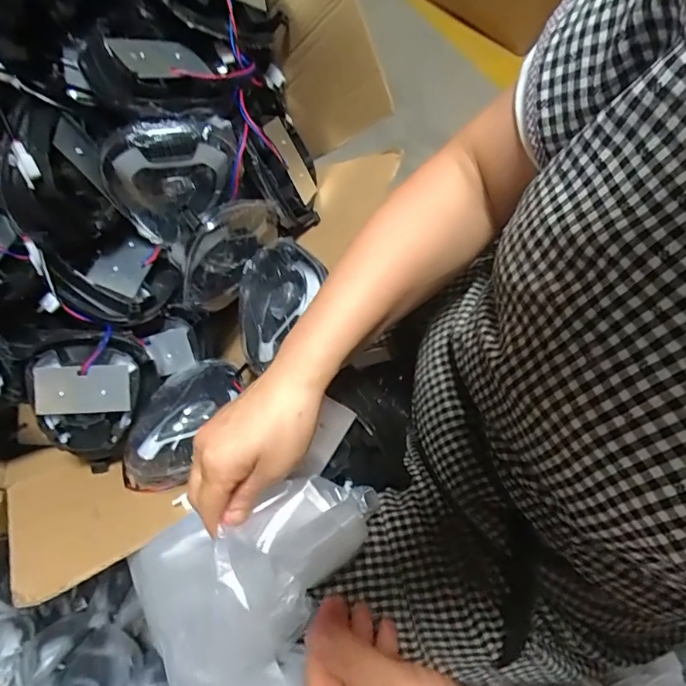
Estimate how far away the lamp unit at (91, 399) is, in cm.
54.8
